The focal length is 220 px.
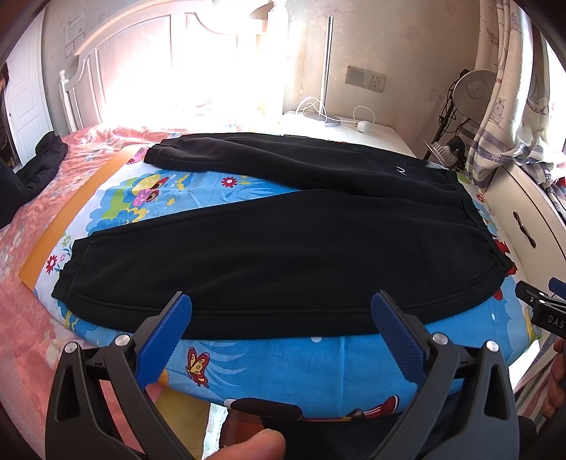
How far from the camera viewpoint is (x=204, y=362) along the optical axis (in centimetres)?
19.9

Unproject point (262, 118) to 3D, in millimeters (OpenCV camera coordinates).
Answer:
(-77, -457, 779)

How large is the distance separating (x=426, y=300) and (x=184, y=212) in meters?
0.39

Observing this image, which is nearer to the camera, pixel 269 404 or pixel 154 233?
pixel 269 404

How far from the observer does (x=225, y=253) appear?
0.944ft

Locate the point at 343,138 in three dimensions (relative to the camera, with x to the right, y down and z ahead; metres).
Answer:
(0.210, -0.324, 0.678)

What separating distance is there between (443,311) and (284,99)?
96.8 centimetres

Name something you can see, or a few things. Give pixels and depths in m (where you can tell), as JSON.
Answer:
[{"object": "pink floral cover", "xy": [17, 247]}, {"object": "colourful cartoon-print cloth", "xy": [283, 360], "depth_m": 0.207}]

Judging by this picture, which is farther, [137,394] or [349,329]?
[349,329]

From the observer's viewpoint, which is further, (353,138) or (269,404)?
(353,138)

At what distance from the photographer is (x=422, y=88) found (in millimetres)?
675

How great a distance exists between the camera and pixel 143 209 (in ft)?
1.24

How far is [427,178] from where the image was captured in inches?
17.66

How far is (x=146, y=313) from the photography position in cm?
22.4

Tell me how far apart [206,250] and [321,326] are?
18.0cm

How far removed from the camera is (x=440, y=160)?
61.4 cm

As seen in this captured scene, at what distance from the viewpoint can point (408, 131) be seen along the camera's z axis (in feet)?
2.78

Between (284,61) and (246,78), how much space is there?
181mm
